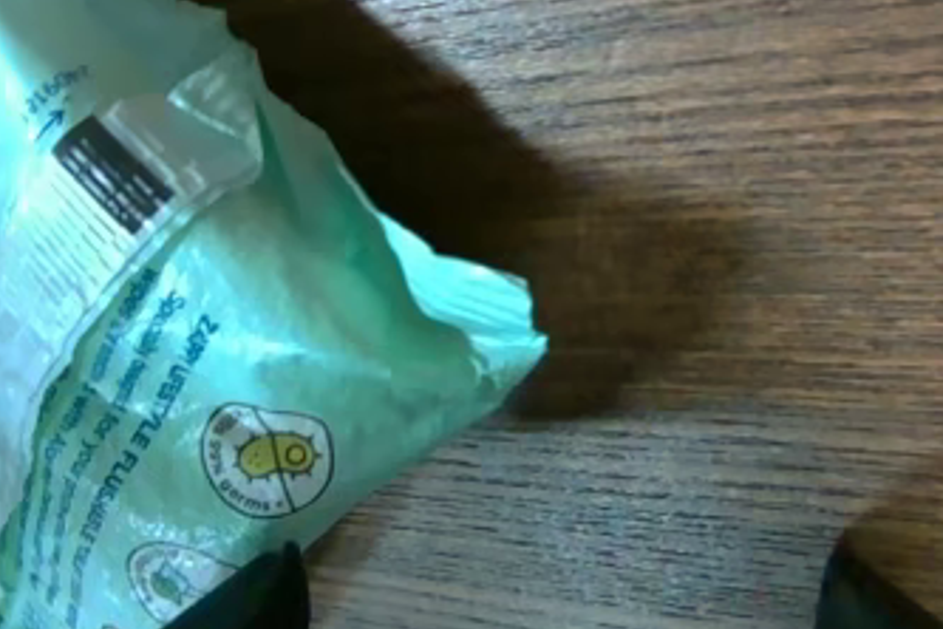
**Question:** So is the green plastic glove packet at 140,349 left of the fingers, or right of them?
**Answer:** left

